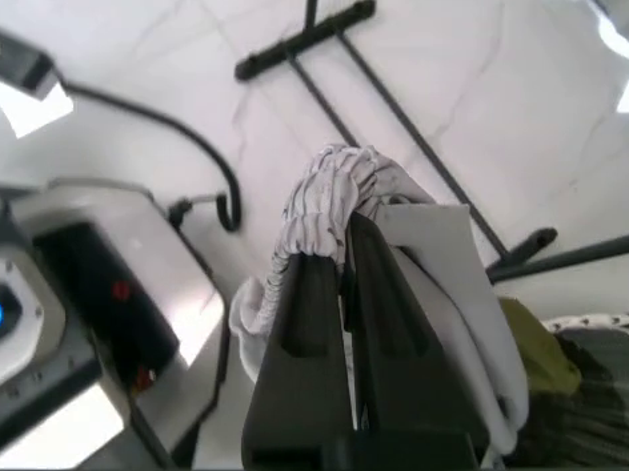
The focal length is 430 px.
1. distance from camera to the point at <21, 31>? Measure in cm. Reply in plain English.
100.1 cm from the camera.
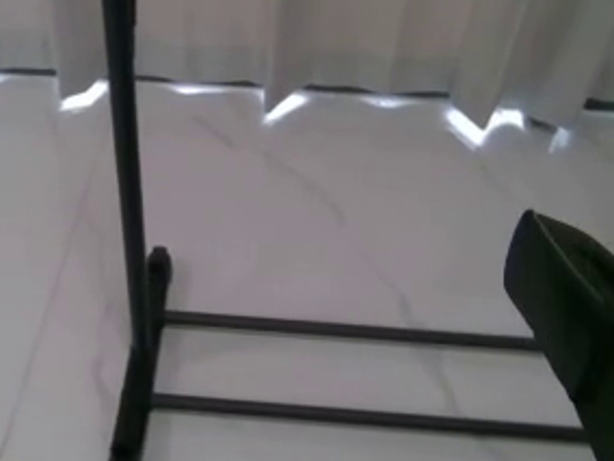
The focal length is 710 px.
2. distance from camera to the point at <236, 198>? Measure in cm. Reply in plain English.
121.5 cm from the camera.
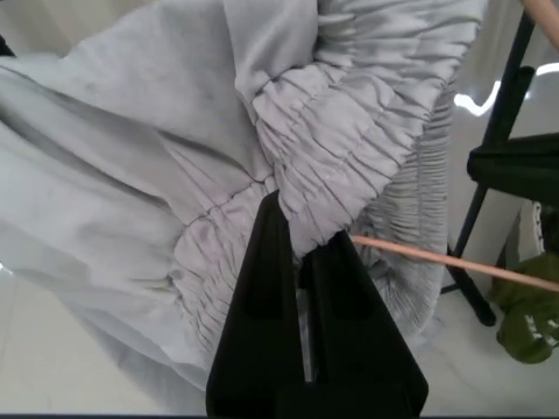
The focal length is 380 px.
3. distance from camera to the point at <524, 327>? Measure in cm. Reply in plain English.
82.2 cm from the camera.
